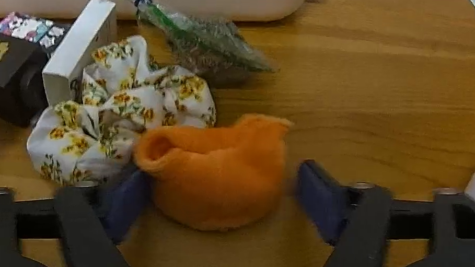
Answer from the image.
Sliding the floral scrunchie away from the green packet near (x=200, y=35)? Push it left or right, as the camera sees it?
left
To set a cup down right next to the floral scrunchie, which side of the image should it go on, right or left?
left
If you crop this photo a little at a time from the top edge, which of the green packet near (x=200, y=35) or the floral scrunchie gets cut off first?
the green packet
